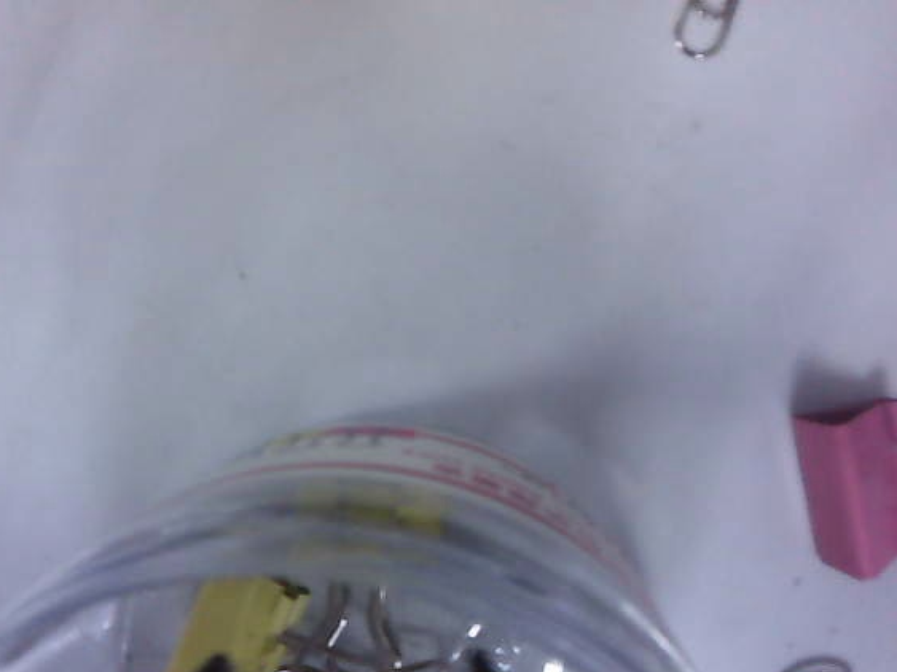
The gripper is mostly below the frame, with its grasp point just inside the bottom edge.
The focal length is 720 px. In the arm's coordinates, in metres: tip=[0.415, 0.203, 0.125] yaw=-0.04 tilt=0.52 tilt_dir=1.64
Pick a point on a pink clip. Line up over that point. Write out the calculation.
Pink clip: at (862, 481)
Where the gripper would land: (384, 589)
Offset right in the image ≈ 0.075 m
Offset up in the image ≈ 0.022 m
Image right, in the arm's axes = (cos(yaw), sin(yaw)) = (cos(-0.04), sin(-0.04)) = (0.999, -0.040)
Image up, in the arm's axes = (-sin(yaw), cos(yaw)) = (0.040, 0.999)
Move = offset right * image right + offset up * image up = 0.075 * (0.999, -0.040) + 0.022 * (0.040, 0.999) = (0.076, 0.019) m
Goal = tip + move = (0.415, 0.203) + (0.076, 0.019) = (0.491, 0.222) m
Distance to move = sqrt(0.076^2 + 0.019^2) = 0.078 m
Already lined up (within 0.02 m)? 0.078 >= 0.02, so no
